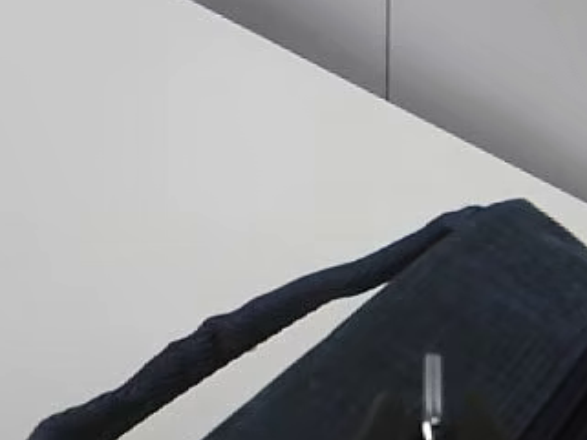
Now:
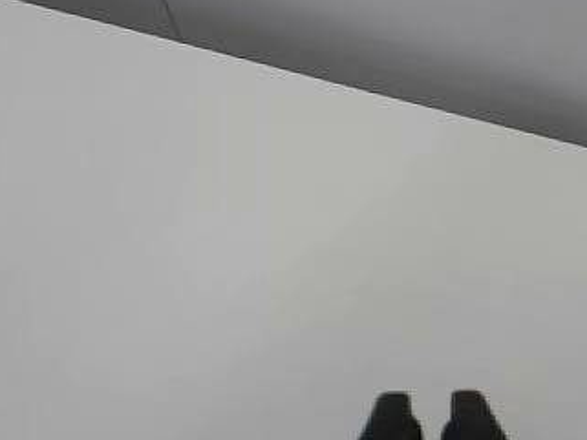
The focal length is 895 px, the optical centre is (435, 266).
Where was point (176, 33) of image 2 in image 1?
[383, 92]
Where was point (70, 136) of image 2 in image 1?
[314, 146]
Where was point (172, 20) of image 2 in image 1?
[384, 83]
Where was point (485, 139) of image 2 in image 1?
out of view
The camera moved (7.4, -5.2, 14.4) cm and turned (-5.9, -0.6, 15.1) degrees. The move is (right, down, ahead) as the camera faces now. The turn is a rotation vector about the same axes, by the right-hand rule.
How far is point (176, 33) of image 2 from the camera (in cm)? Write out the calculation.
Same point in image 1: (383, 92)
Lens distortion: small
With the camera's turn undone = (383, 92) rotated by (5.9, 0.6, -15.1) degrees = (334, 14)
Shift in x = 334 - 176 = 158 px
Pixels from centre = 334 - 435 = -101 px
Depth = (focal length * move right - pixels from centre * move ahead) / shift = (895 * 7.4 - (-101) * 14.4) / 158 = (6623 - (-1454.4)) / 158 = 8077.4 / 158 = 51.1 cm
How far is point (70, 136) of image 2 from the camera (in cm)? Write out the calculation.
Same point in image 1: (314, 146)
Lens distortion: small
With the camera's turn undone = (314, 146) rotated by (5.9, 0.6, -15.1) degrees = (282, 87)
Shift in x = 282 - 70 = 212 px
Pixels from centre = 282 - 435 = -153 px
Depth = (focal length * move right - pixels from centre * move ahead) / shift = (895 * 7.4 - (-153) * 14.4) / 212 = (6623 - (-2203.2)) / 212 = 8826.2 / 212 = 41.6 cm
